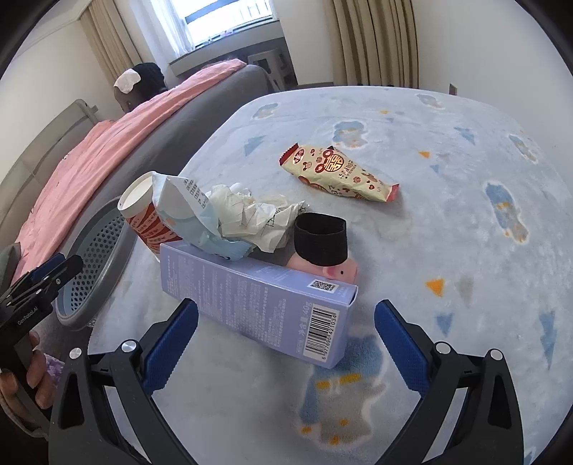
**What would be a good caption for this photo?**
A black gripper reaches toward a purple box and a small pile of wrappers and other odds and ends on a patterned tabletop.

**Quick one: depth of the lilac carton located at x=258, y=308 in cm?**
About 12.1 cm.

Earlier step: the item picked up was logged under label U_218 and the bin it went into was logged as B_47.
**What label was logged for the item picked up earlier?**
The item picked up earlier was logged under label U_218.

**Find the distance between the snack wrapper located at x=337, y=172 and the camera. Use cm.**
About 19.4 cm.

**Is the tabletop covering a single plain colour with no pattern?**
No, it has a pattern of blue, beige and orange shapes.

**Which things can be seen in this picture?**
There is a purple box with a barcode, a red-and-white cup, crumpled wrappers, a red and yellow printed packet, a small pink item with a black top, a grey basket with holes, a pink cloth, curtains, a window and black gripper parts.

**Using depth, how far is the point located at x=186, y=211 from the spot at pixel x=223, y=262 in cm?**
About 4.2 cm.

